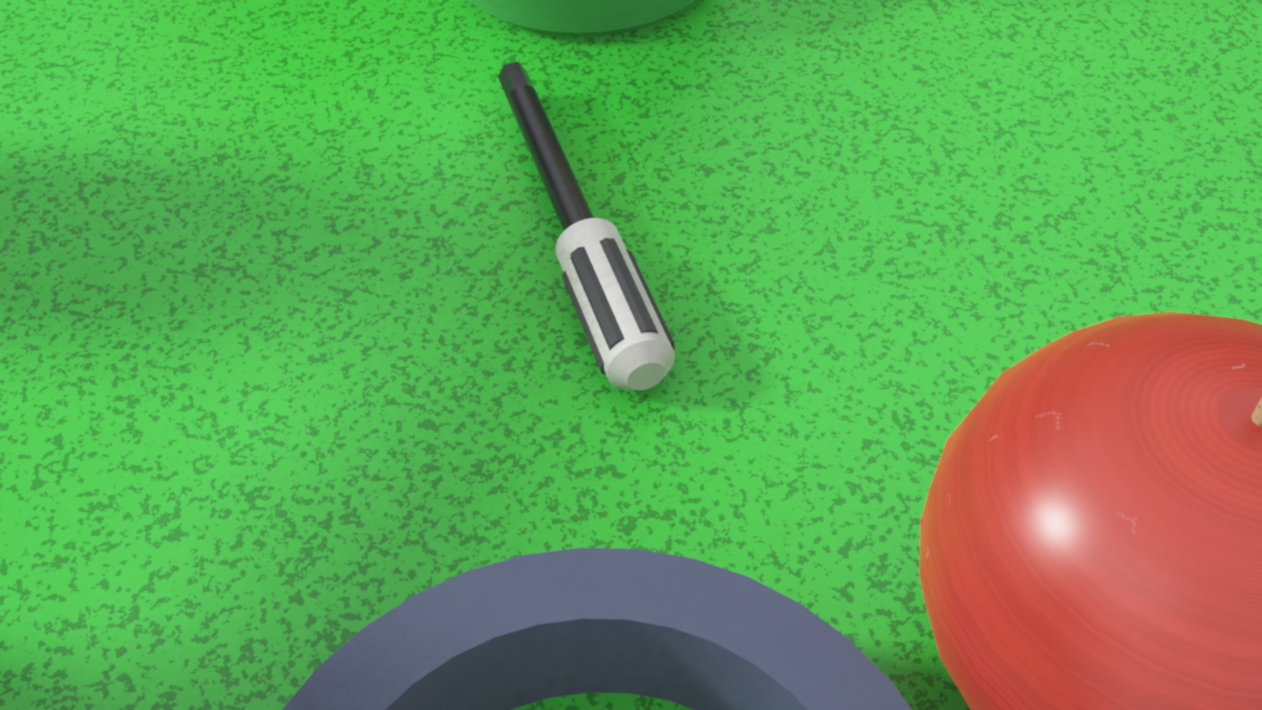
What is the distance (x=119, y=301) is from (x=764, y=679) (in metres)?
0.16

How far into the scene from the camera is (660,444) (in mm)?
241

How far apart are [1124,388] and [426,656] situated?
10.3 centimetres

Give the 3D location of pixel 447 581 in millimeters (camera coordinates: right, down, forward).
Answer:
(-28, 34, 195)

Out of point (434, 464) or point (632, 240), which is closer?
point (434, 464)

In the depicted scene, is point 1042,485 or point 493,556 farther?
point 493,556

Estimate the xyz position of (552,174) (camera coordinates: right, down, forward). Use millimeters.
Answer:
(-17, -39, 276)

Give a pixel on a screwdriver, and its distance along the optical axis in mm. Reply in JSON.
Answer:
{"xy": [593, 258], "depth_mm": 254}

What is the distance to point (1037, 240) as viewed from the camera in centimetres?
27.5

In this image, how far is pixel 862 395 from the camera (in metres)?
0.25

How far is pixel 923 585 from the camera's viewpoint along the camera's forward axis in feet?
0.61

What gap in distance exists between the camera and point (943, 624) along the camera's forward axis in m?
0.18

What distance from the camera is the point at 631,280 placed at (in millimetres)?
249

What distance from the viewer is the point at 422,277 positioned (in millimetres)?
271

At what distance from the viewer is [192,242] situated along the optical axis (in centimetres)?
27.9

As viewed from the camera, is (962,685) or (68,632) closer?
(962,685)

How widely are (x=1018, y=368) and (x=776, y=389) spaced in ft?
0.23
